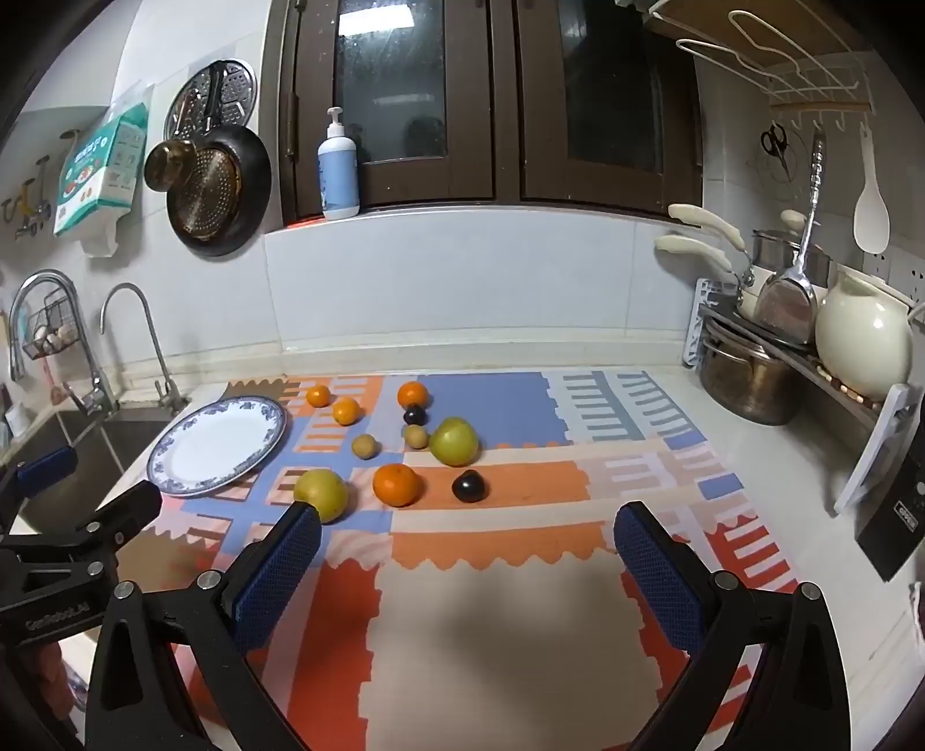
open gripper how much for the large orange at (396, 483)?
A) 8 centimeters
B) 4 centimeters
B) 4 centimeters
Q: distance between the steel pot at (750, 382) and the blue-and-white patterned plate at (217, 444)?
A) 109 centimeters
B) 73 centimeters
B) 73 centimeters
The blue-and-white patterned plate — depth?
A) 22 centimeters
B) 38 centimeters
B) 38 centimeters
